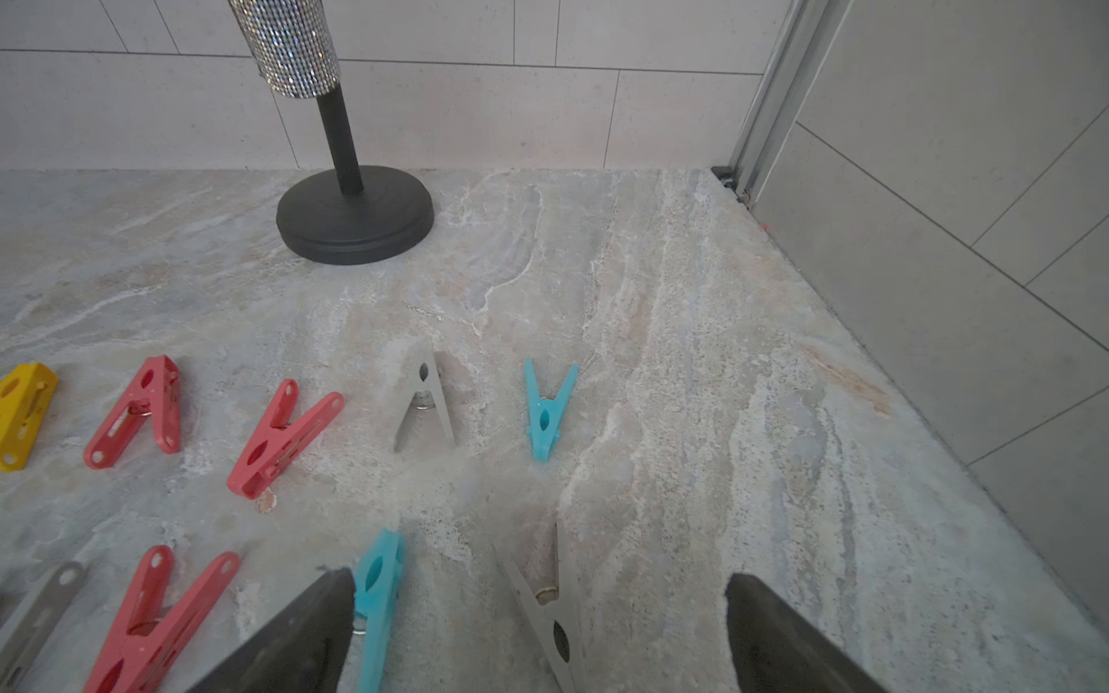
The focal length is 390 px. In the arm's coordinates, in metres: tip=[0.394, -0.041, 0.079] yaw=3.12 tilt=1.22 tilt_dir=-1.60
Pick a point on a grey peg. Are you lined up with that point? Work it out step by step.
Grey peg: at (552, 607)
Spot straight below the gripper: (533, 641)
Gap right in the picture ≈ 0.007 m
Gap up in the picture ≈ 0.010 m
Picture right, in the arm's axes = (cos(yaw), sin(yaw)) = (cos(3.12), sin(3.12)) = (-1.000, 0.022)
Picture up, in the arm's axes = (-sin(yaw), cos(yaw)) = (-0.022, -1.000)
Move = gap right * picture right + gap up * picture up = 0.007 * (-1.000, 0.022) + 0.010 * (-0.022, -1.000) = (-0.007, -0.010) m
Target = tip + move = (0.394, -0.041) + (-0.007, -0.010) = (0.387, -0.051) m
Distance to move = sqrt((-0.007)^2 + (-0.010)^2) = 0.012 m
Lined up (within 0.02 m)? 0.012 < 0.02, so yes
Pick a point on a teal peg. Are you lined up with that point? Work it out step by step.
Teal peg: at (376, 592)
Spot straight below the gripper: (533, 641)
Gap right in the picture ≈ -0.057 m
Gap up in the picture ≈ 0.013 m
Picture right, in the arm's axes = (cos(yaw), sin(yaw)) = (cos(3.12), sin(3.12)) = (-1.000, 0.022)
Picture up, in the arm's axes = (-sin(yaw), cos(yaw)) = (-0.022, -1.000)
Move = gap right * picture right + gap up * picture up = -0.057 * (-1.000, 0.022) + 0.013 * (-0.022, -1.000) = (0.057, -0.014) m
Target = tip + move = (0.394, -0.041) + (0.057, -0.014) = (0.451, -0.055) m
Distance to move = sqrt(0.057^2 + (-0.014)^2) = 0.059 m
Lined up (within 0.02 m)? 0.059 >= 0.02, so no
